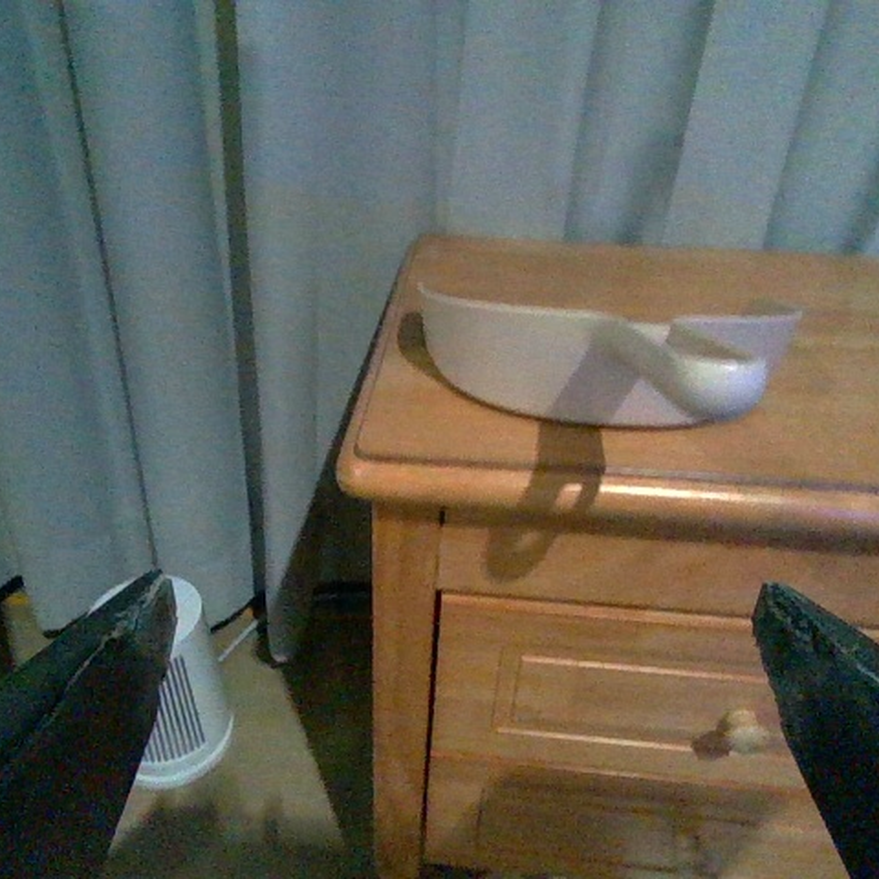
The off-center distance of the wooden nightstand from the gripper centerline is 8.2 cm right.
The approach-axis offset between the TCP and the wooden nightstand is 22.0 cm.
